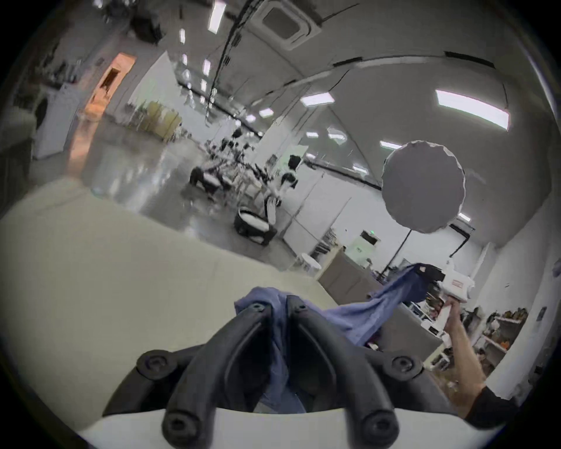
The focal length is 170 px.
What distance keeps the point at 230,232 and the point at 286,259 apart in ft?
3.445

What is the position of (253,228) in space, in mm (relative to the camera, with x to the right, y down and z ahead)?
(-413, 47, 2530)

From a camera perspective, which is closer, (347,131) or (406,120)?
(406,120)

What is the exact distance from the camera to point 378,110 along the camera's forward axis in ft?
13.015

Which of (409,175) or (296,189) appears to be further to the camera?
(296,189)

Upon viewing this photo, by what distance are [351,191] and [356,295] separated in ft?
7.066

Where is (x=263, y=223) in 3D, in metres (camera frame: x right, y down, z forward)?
(-0.270, -0.026, 2.682)

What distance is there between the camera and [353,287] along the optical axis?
1.154 meters

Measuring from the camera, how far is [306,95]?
11.303ft

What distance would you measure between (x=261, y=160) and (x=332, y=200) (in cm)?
346.1

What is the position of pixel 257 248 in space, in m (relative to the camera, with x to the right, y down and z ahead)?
(-0.360, 0.363, 2.594)

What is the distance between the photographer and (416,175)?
1.081 m

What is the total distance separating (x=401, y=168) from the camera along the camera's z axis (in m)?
1.186

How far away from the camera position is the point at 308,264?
6.244 ft

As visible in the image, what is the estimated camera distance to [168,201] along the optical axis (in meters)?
2.059

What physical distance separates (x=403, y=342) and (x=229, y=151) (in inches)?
153.56

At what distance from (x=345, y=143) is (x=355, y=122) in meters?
1.964

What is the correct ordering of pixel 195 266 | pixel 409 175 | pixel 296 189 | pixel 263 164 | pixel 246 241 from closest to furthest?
pixel 195 266
pixel 409 175
pixel 246 241
pixel 296 189
pixel 263 164

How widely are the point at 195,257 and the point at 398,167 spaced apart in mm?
1701

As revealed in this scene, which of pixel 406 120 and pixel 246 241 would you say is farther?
pixel 406 120

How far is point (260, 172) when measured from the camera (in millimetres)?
2262

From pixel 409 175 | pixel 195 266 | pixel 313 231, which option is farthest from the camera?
pixel 313 231

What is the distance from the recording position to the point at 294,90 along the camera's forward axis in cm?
511.5
